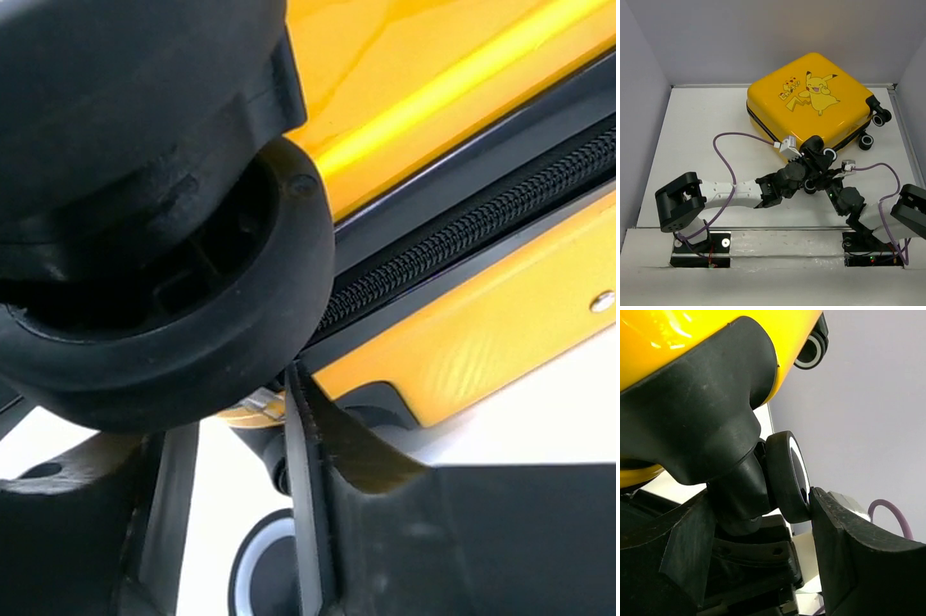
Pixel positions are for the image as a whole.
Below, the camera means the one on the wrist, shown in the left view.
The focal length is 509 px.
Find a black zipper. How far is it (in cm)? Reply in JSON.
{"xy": [489, 212], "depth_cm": 15.5}
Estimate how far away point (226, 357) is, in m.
0.082
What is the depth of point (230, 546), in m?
0.242
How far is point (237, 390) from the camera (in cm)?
8.7
